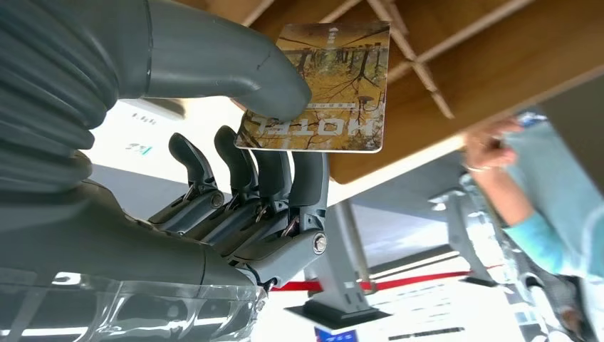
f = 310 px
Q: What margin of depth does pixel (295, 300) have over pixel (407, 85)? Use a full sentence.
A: Taking pixel (407, 85) as the reference, pixel (295, 300) is farther away by 122.8 cm.
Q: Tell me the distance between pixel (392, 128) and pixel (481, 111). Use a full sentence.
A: The segment joining pixel (392, 128) and pixel (481, 111) has a length of 6.0 cm.
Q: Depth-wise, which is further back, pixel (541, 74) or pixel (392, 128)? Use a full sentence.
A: Of pixel (541, 74) and pixel (392, 128), the more distant from the viewpoint is pixel (392, 128).
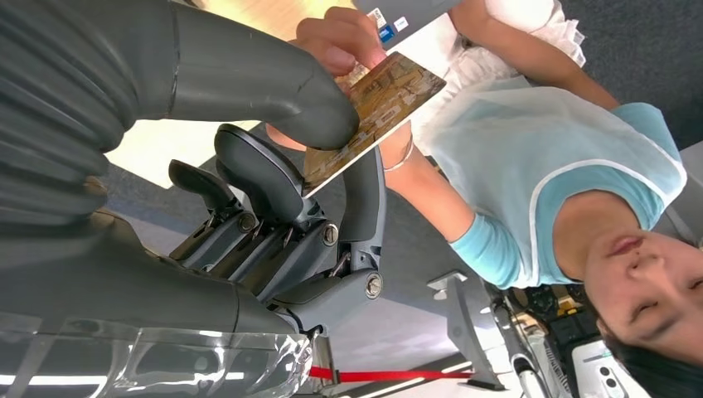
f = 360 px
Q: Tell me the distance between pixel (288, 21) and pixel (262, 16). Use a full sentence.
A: The segment joining pixel (288, 21) and pixel (262, 16) has a length of 3.1 cm.
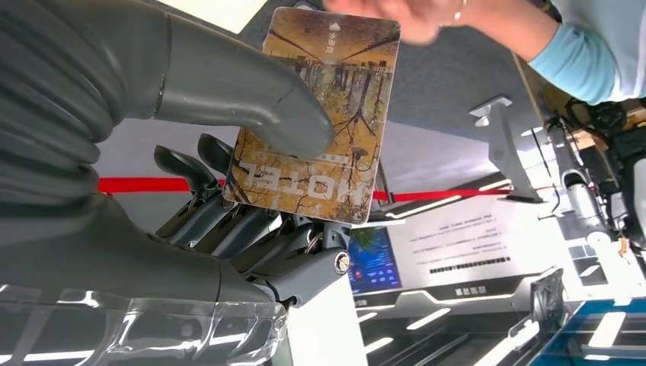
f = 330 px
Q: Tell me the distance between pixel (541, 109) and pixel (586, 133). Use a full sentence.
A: The segment joining pixel (541, 109) and pixel (586, 133) has a length of 25.0 cm.
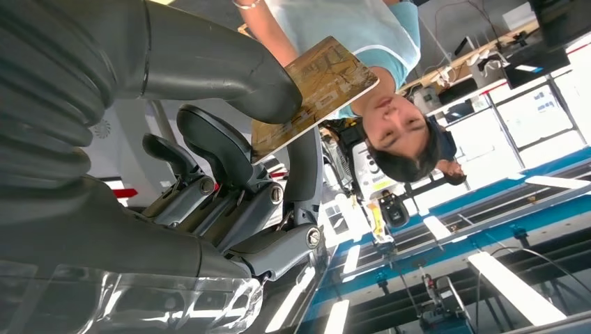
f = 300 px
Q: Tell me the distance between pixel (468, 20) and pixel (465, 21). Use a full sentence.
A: The segment joining pixel (468, 20) and pixel (465, 21) has a length of 2.0 cm.
